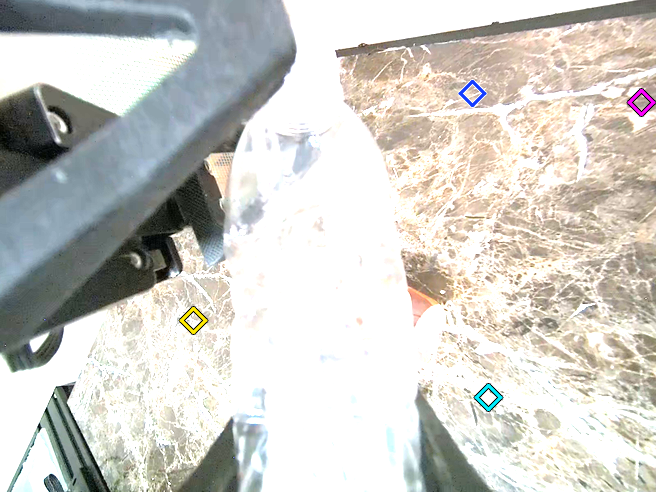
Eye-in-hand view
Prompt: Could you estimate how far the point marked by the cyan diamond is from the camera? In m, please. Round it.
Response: about 0.22 m

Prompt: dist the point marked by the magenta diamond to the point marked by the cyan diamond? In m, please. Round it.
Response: about 0.27 m

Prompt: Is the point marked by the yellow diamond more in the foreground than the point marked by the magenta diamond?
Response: no

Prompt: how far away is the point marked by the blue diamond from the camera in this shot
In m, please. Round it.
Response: about 0.31 m

